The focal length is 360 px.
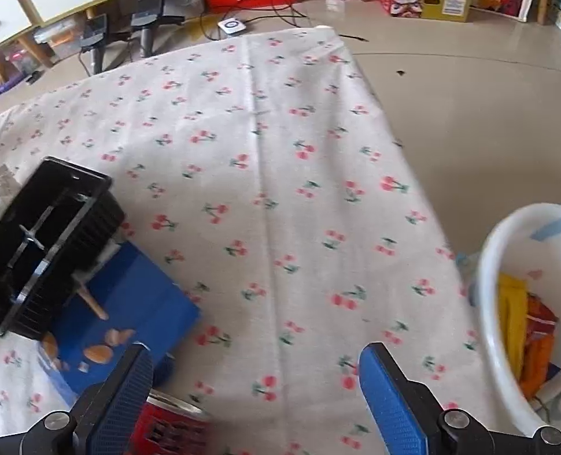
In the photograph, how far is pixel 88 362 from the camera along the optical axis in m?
0.170

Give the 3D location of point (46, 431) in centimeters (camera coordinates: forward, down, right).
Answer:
(5.7, 4.5, -5.2)

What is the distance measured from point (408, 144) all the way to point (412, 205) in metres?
0.486

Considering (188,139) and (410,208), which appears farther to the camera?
(188,139)

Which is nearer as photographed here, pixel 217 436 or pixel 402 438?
pixel 402 438

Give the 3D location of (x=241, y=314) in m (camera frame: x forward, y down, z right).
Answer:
(0.195, 0.049, -0.022)

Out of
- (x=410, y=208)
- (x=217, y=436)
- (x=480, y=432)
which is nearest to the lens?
(x=480, y=432)

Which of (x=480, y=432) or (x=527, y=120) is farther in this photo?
(x=527, y=120)

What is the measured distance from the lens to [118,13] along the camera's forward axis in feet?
3.013

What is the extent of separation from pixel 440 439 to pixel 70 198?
27.6 centimetres

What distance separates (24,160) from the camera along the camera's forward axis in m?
0.288

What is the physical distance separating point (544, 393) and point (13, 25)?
150.1 centimetres

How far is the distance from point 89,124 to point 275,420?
0.983 ft

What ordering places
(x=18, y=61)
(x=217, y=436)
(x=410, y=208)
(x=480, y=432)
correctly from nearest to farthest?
(x=480, y=432) < (x=217, y=436) < (x=410, y=208) < (x=18, y=61)

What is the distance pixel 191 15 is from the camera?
97.8 cm

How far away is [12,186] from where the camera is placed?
0.248 m

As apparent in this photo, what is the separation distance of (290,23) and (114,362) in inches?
39.90

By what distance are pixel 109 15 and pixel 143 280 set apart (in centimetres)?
111.0

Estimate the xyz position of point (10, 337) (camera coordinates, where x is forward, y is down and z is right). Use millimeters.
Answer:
(199, 78, -200)

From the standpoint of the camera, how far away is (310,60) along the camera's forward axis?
1.009 ft

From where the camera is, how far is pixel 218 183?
242mm

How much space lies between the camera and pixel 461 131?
67.1 cm

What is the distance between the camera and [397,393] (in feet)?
0.269
